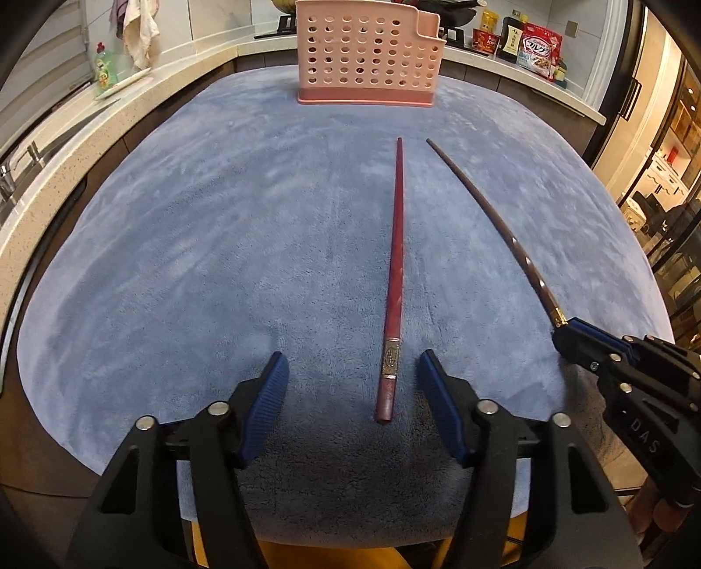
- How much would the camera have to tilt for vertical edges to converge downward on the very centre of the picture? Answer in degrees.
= 31
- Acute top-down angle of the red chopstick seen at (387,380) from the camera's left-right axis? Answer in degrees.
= 83
